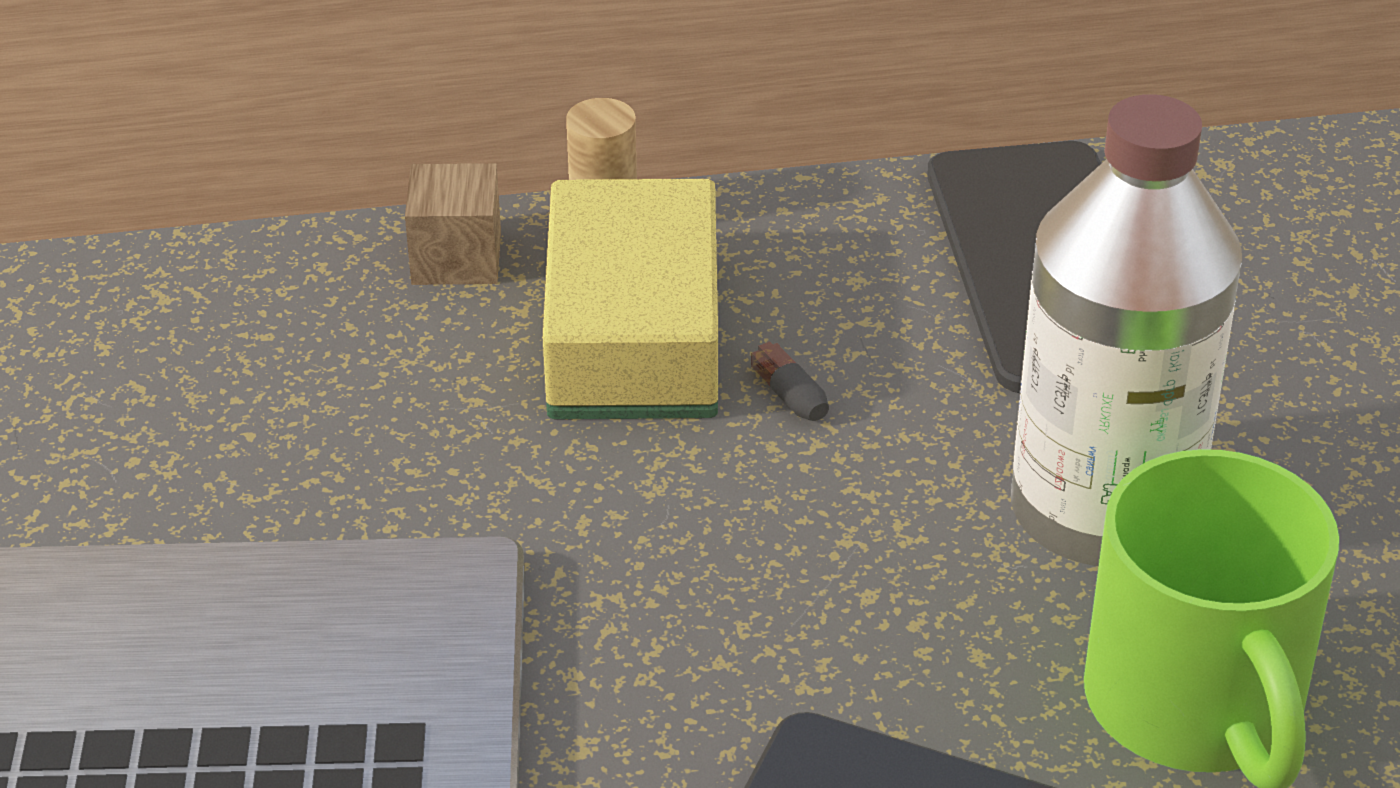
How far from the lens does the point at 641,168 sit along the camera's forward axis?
1547 mm

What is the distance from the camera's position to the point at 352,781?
2.825 ft

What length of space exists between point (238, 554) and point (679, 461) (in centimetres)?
16.6

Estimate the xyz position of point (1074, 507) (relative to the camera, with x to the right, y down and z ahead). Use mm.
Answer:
(131, 40, 937)

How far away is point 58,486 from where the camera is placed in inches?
38.76

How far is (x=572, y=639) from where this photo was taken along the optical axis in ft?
3.037

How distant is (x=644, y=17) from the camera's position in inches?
58.25

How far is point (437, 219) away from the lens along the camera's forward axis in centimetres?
105.1

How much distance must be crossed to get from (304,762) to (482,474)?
158mm

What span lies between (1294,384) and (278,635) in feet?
1.300

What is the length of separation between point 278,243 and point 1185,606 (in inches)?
17.03

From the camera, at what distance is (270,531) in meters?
0.966

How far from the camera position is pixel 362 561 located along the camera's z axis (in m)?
0.938

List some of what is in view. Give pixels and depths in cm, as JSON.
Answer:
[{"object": "sponge", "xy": [631, 300], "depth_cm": 100.0}, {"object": "plug", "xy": [790, 382], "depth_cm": 100.9}]

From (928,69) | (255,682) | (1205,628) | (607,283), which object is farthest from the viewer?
(928,69)

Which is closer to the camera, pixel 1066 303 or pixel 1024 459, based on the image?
pixel 1066 303

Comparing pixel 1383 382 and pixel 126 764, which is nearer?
pixel 126 764

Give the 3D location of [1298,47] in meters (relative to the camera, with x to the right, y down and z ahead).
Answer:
(0.348, -0.202, 1.564)
